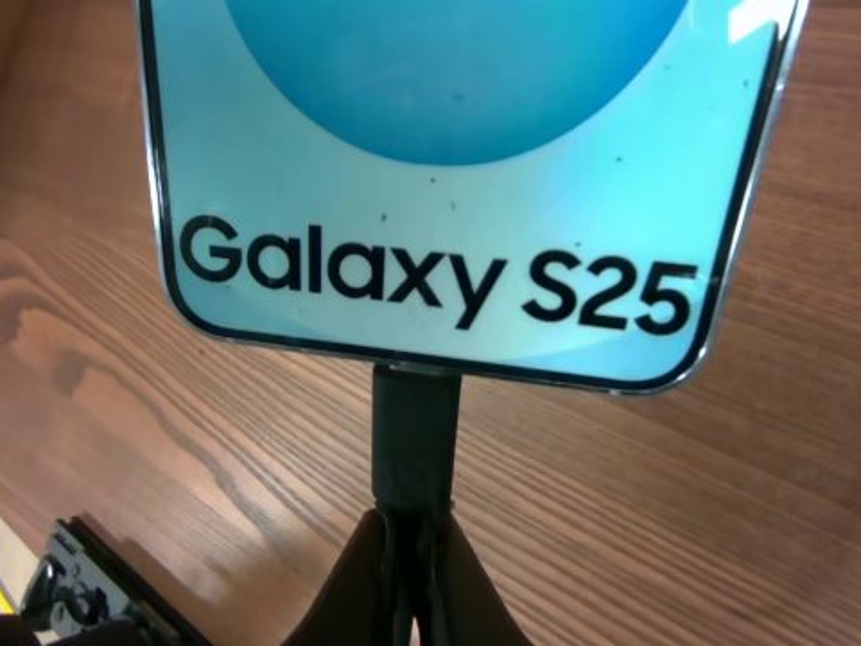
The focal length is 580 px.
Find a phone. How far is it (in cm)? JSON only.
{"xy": [454, 171], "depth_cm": 6.5}
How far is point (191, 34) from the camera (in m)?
0.065
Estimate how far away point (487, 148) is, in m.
0.063
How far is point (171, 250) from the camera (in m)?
0.074
